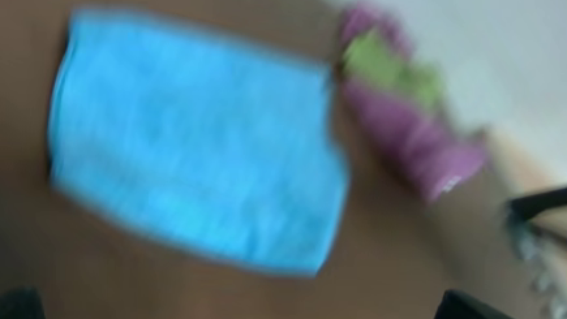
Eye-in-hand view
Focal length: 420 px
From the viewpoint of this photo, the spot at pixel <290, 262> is 32.3 centimeters away.
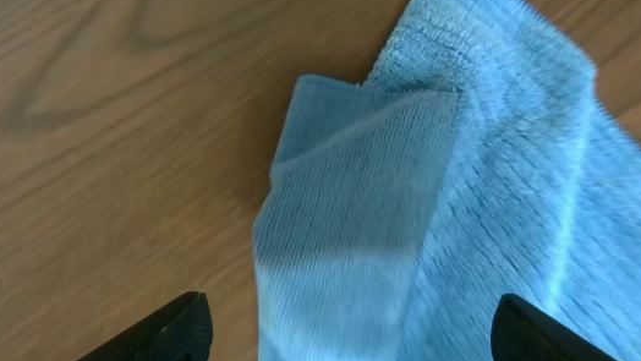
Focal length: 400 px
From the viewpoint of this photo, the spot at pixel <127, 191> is 24.3 centimeters away.
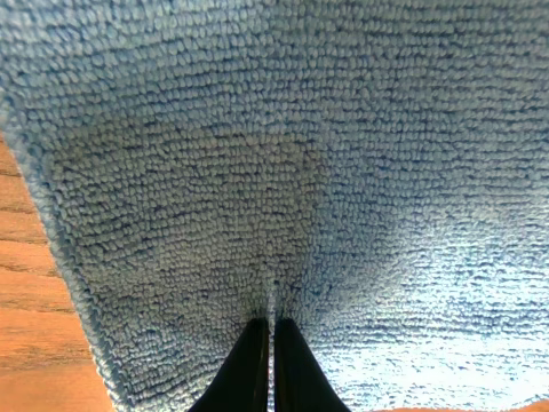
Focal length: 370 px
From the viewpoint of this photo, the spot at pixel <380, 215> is 8.2 centimeters away.
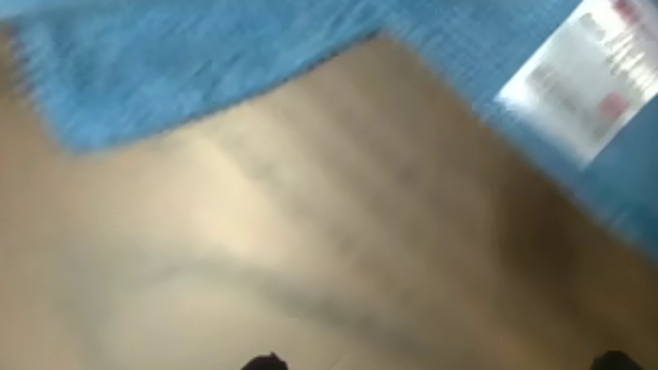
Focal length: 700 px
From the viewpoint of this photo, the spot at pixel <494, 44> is 12.4 centimeters away.
